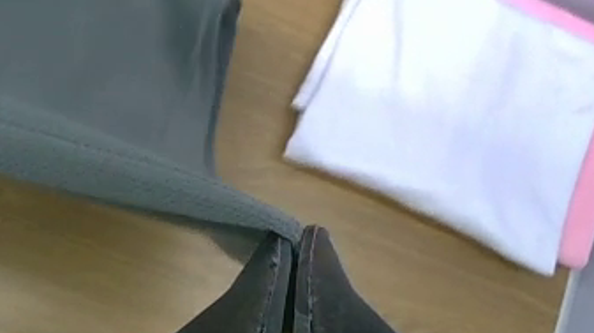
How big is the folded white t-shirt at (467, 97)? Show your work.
Actual size ≈ 23.1 cm
Endpoints: (328, 34), (583, 150)
Apparent size = √((583 − 328)² + (150 − 34)²) = 280 px
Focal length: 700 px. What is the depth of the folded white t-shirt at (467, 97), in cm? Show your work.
Depth = focal length × actual size / apparent size = 700 × 23.1 / 280 = 57.8 cm
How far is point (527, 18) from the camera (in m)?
0.586
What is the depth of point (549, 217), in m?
0.555
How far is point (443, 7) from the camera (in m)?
0.562
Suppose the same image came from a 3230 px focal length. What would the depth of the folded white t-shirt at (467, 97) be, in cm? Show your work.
Depth = focal length × actual size / apparent size = 3230 × 23.1 / 280 = 266.5 cm
